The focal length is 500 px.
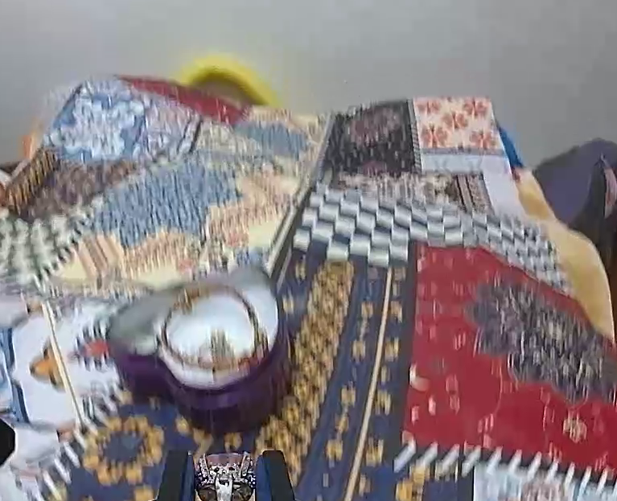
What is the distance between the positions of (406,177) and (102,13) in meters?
1.194

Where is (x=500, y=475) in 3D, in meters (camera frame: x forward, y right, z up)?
(0.189, 0.087, -0.091)

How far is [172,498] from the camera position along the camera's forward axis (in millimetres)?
90

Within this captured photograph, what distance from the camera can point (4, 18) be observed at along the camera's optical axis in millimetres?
1328

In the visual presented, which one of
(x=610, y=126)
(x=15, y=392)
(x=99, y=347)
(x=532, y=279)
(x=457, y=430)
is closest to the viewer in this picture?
(x=457, y=430)

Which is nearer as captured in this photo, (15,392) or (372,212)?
(15,392)

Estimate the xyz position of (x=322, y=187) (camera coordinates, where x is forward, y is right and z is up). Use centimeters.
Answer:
(43.3, 1.3, 5.5)

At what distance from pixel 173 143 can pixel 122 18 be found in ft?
3.224

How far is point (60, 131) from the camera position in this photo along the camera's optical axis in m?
0.639

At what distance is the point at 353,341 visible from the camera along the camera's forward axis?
0.276 meters

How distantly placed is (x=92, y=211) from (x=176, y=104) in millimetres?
382

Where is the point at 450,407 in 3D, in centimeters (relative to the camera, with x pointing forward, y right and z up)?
(22.7, 7.1, -7.2)

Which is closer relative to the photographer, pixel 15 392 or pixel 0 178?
pixel 15 392

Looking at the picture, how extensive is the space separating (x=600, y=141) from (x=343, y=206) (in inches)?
47.97

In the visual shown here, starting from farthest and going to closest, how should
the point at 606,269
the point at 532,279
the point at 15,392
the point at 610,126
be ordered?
the point at 610,126 → the point at 606,269 → the point at 532,279 → the point at 15,392

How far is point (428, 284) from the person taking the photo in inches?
12.44

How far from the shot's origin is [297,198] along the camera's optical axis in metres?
0.408

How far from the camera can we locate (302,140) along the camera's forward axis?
78.3cm

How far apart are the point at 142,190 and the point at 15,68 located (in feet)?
4.716

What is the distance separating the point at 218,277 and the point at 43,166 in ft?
1.433

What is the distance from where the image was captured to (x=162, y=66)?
1433mm

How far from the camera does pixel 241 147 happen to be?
644 mm

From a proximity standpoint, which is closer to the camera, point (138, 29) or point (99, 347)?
point (99, 347)
